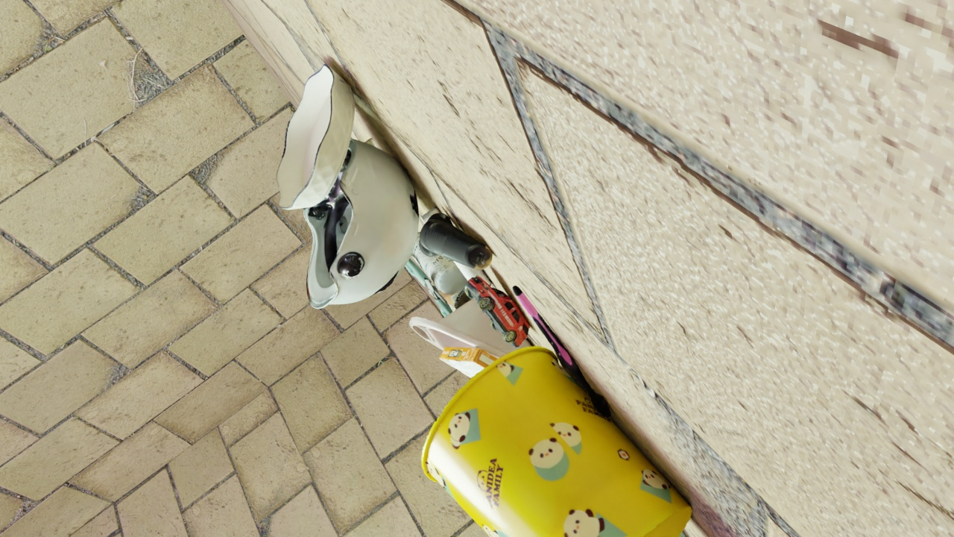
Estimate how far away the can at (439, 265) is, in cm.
121.2
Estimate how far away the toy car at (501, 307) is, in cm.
92.2
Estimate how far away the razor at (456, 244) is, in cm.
87.3
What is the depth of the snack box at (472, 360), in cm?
110.6
